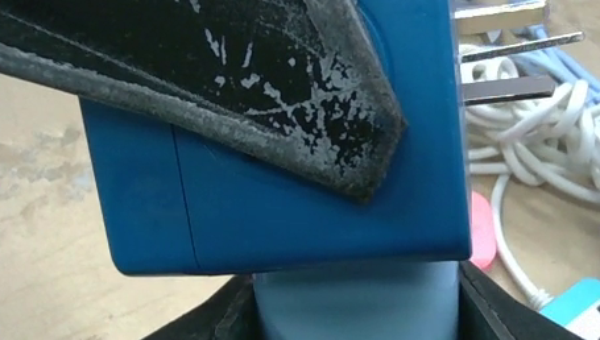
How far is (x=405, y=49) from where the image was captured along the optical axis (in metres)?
0.075

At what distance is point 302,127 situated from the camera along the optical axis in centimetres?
7.4

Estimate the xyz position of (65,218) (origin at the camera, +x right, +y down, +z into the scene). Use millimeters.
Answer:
(-154, 32, 401)

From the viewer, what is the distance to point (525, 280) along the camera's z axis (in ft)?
1.036

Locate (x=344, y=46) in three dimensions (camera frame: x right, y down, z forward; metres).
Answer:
(0.006, -0.015, 0.070)

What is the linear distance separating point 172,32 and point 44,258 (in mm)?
348

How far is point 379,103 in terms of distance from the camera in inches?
2.83

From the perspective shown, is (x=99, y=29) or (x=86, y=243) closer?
(x=99, y=29)

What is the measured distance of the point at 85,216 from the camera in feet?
1.311

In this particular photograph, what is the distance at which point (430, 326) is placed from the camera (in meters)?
0.103

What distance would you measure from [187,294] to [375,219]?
28.8 centimetres

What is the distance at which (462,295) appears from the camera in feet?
0.372

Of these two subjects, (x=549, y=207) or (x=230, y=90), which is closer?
(x=230, y=90)

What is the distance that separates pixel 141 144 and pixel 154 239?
15 millimetres

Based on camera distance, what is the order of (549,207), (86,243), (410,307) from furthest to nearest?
(86,243) → (549,207) → (410,307)

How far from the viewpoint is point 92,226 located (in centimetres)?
39.3

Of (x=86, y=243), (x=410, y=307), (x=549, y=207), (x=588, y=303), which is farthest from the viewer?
(x=86, y=243)

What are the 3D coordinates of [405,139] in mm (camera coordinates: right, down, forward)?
(14, -4, 77)

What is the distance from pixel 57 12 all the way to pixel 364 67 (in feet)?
0.124

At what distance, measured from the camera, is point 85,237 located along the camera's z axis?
38.7 centimetres

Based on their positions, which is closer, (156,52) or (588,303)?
(156,52)

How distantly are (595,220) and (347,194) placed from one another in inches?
12.78
